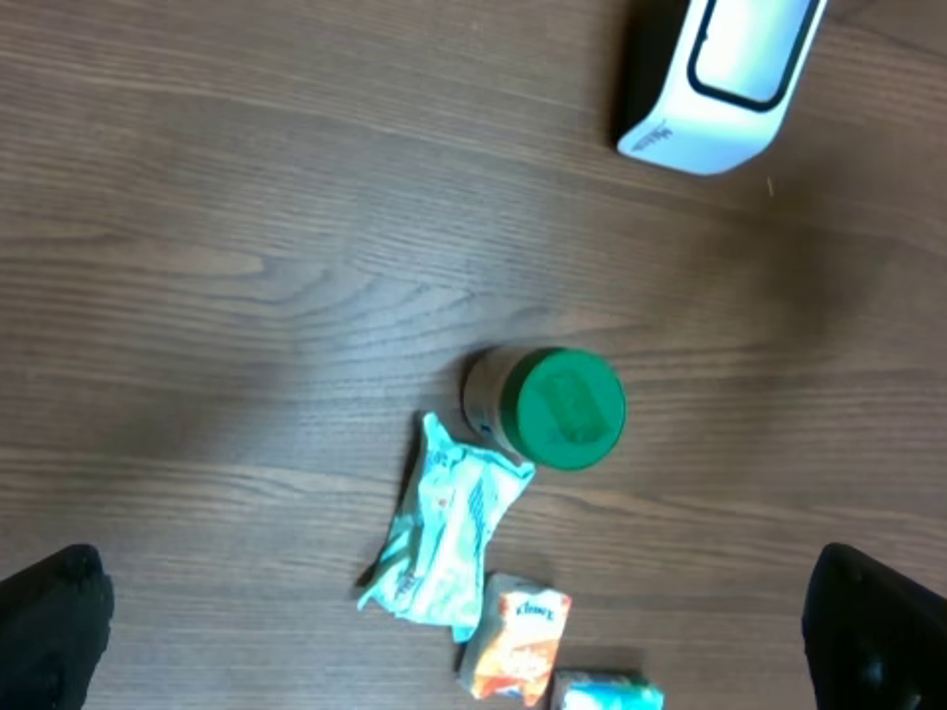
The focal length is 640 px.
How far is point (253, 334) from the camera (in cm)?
37.5
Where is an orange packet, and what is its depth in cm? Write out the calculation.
Pixel: (509, 653)
Edge pixels: (478, 631), (555, 656)
Span in pixels = √((555 - 478)² + (656 - 631)²) = 81 px
Real span ≈ 5.2 cm
Depth = focal length · real span / span in pixels = 640 · 5.2 / 81 = 41.1 cm
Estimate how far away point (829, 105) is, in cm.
48.8
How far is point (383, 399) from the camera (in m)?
0.398
